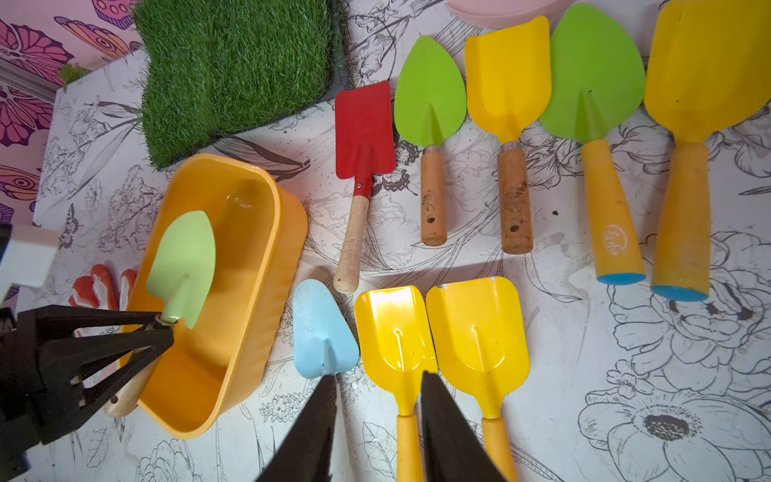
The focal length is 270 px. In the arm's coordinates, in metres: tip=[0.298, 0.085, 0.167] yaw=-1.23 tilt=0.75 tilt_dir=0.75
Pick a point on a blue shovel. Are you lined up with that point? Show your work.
Blue shovel: at (325, 344)
Where the gripper would land, going straight down: (440, 337)
Offset right in the picture ≈ -0.118 m
Offset up in the picture ≈ -0.013 m
Picture right, in the arm's axes = (cos(yaw), sin(yaw)) = (cos(-1.23), sin(-1.23)) = (0.334, -0.942)
Picture up, in the arm's axes = (-sin(yaw), cos(yaw)) = (0.942, 0.334)
Move = offset right * picture right + offset up * picture up = -0.118 * (0.334, -0.942) + (-0.013) * (0.942, 0.334) = (-0.052, 0.107) m
Target = tip + move = (0.298, 0.085) + (-0.052, 0.107) = (0.246, 0.192) m
Distance to move = sqrt((-0.052)^2 + 0.107^2) = 0.119 m
Lined up (within 0.02 m)? 0.119 >= 0.02, so no
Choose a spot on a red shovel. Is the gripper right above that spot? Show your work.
Red shovel: at (362, 106)
Where the gripper would land, going straight down: (440, 337)
Offset right in the picture ≈ -0.072 m
Offset up in the picture ≈ 0.214 m
Picture right, in the arm's axes = (cos(yaw), sin(yaw)) = (cos(-1.23), sin(-1.23)) = (0.334, -0.942)
Picture up, in the arm's axes = (-sin(yaw), cos(yaw)) = (0.942, 0.334)
Move = offset right * picture right + offset up * picture up = -0.072 * (0.334, -0.942) + 0.214 * (0.942, 0.334) = (0.178, 0.139) m
Target = tip + move = (0.298, 0.085) + (0.178, 0.139) = (0.476, 0.224) m
Distance to move = sqrt(0.178^2 + 0.139^2) = 0.226 m
Lined up (within 0.02 m)? 0.226 >= 0.02, so no
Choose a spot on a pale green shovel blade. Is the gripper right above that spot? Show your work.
Pale green shovel blade: at (180, 276)
Where the gripper would land, going straight down: (440, 337)
Offset right in the picture ≈ -0.198 m
Offset up in the picture ≈ 0.045 m
Picture right, in the arm's axes = (cos(yaw), sin(yaw)) = (cos(-1.23), sin(-1.23)) = (0.334, -0.942)
Picture up, in the arm's axes = (-sin(yaw), cos(yaw)) = (0.942, 0.334)
Move = offset right * picture right + offset up * picture up = -0.198 * (0.334, -0.942) + 0.045 * (0.942, 0.334) = (-0.024, 0.202) m
Target = tip + move = (0.298, 0.085) + (-0.024, 0.202) = (0.274, 0.287) m
Distance to move = sqrt((-0.024)^2 + 0.202^2) = 0.203 m
Lined up (within 0.02 m)? 0.203 >= 0.02, so no
